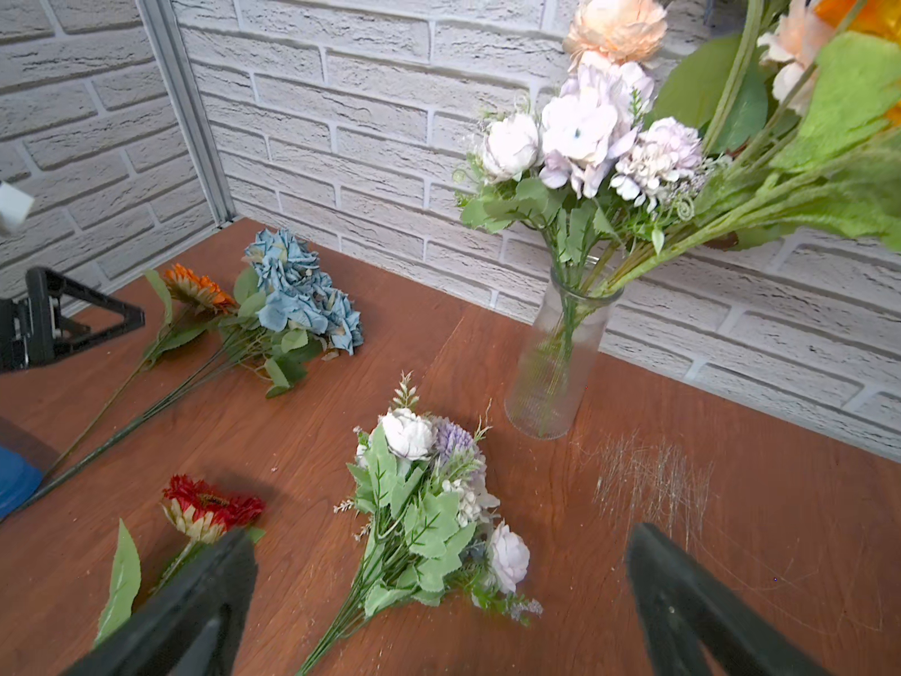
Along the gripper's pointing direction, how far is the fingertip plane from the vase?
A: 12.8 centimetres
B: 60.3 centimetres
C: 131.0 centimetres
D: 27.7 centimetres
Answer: D
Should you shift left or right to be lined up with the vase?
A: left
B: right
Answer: B
